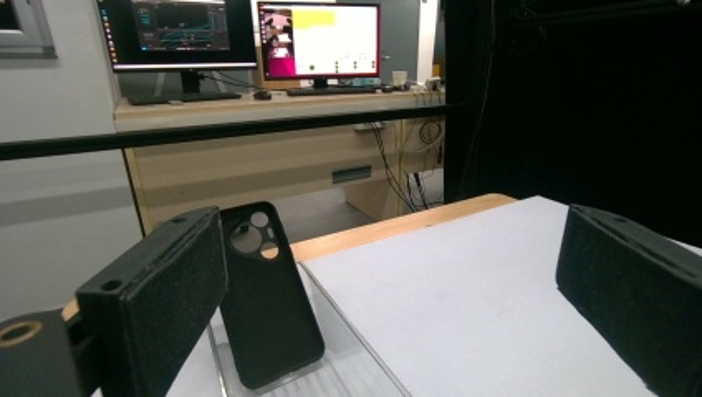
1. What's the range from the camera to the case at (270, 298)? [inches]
13.2
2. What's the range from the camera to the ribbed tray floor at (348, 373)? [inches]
11.8
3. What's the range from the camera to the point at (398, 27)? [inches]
155.8
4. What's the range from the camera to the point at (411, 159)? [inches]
73.8
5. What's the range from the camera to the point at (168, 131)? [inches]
39.9
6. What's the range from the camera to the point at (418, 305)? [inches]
16.1
